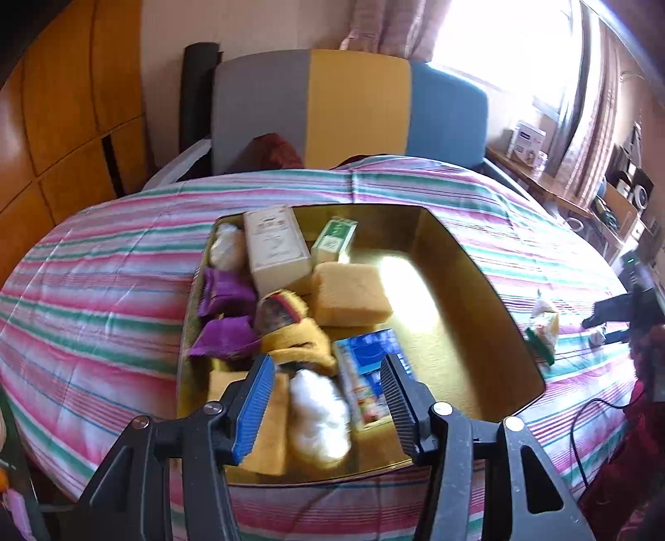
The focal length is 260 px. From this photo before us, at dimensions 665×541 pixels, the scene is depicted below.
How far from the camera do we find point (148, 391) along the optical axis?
184 millimetres

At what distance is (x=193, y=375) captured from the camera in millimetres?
167

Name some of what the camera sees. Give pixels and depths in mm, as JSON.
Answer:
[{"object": "green-and-white carton", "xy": [334, 241], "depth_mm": 273}, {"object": "blue packet", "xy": [365, 374], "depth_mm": 182}, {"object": "yellow sponge", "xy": [349, 293], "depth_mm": 221}, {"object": "gold-lined box", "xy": [457, 333], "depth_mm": 245}, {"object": "cream carton", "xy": [276, 249], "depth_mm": 231}]

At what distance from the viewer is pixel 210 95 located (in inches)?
28.31

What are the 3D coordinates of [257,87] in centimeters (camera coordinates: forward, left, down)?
(69.6, 25.3, -74.7)

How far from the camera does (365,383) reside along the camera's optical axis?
177 millimetres

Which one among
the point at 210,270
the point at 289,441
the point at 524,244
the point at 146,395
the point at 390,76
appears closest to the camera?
the point at 289,441

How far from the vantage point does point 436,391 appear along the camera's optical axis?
0.203 metres

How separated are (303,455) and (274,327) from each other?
0.093m

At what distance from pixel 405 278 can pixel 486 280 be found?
99mm

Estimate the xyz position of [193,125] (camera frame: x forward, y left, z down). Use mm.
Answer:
(791, 554, -682)

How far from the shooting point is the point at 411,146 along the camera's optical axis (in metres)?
0.832

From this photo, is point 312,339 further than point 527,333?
No

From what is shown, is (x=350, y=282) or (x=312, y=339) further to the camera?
(x=350, y=282)

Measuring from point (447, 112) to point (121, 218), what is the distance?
1.106 m

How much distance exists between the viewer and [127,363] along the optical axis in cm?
20.0

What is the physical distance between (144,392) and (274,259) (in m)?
0.180

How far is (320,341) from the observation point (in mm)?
193
